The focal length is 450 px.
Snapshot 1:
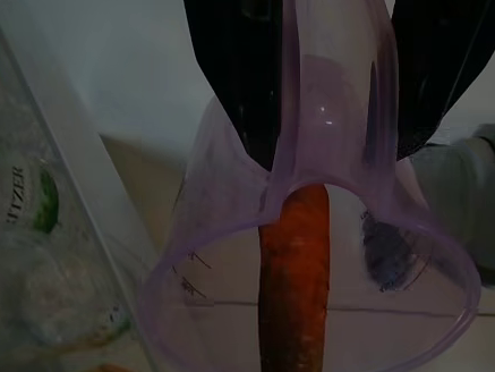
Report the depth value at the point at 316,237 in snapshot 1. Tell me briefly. The estimated depth of the point at 316,237 in snapshot 1 from the camera is 8.6 cm.
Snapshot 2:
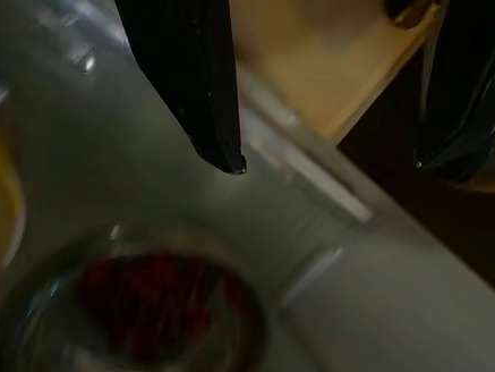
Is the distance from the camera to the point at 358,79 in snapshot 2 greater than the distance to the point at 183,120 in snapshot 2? Yes
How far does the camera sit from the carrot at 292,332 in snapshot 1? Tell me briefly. The distance from the camera to the carrot at 292,332 in snapshot 1 is 8.2 cm.
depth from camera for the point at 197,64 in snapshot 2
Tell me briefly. The estimated depth of the point at 197,64 in snapshot 2 from the camera is 7.8 cm.
